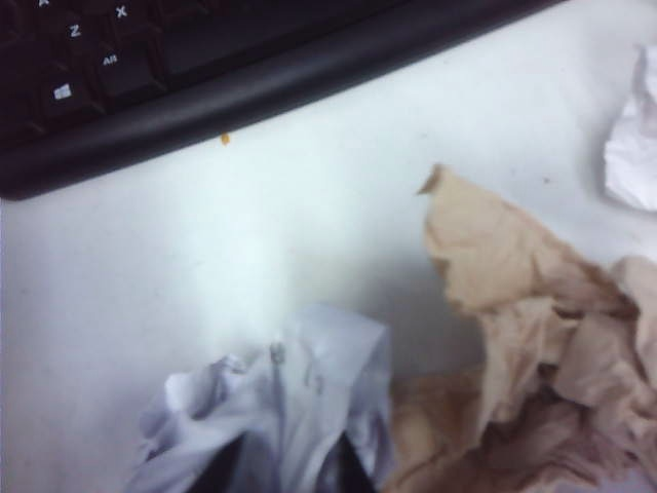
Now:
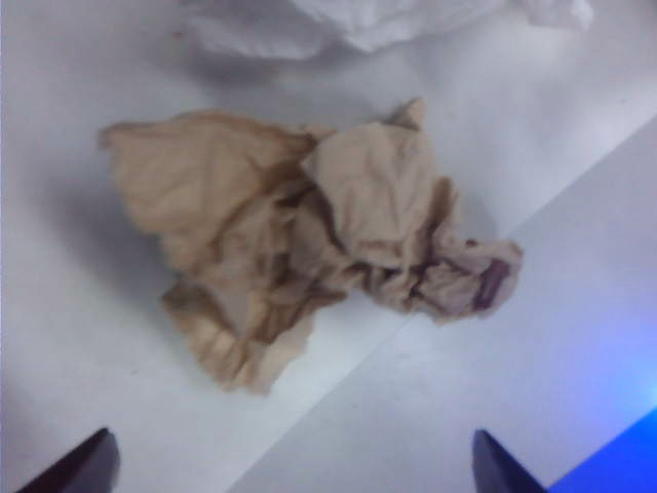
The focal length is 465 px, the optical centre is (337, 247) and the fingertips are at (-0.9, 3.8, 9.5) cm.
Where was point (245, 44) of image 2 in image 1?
[646, 194]
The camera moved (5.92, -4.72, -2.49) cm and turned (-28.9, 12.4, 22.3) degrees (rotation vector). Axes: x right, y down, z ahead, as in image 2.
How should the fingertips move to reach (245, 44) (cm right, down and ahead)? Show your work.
Match in image 1: (646, 194)
Lens distortion: small
Corrected for the turn = (646, 194) rotated by (28.9, -12.4, -22.3) degrees = (482, -178)
Parallax in x = 482 - 245 = 237 px
Pixels from centre = 482 - 337 = 145 px
Depth = (focal length * move right - pixels from centre * move ahead) / parallax = (465 * 5.92 - 145 * (-2.49)) / 237 = (2752.8 - (-361.05)) / 237 = 3113.85 / 237 = 13.1 cm
Right of the camera = (x - centre x) * depth / focal length = (245 - 337) * 13.1 / 465 = -2.6 cm
Down from the camera = (y - centre y) * depth / focal length = (44 - 247) * 13.1 / 465 = -5.7 cm
From the fingertips = (right, down, depth) - fingertips = (-2.6, -5.7, 13.1) - (-0.9, 3.8, 9.5) = (-1.7, -9.5, 3.6) cm
Between the fingers? no
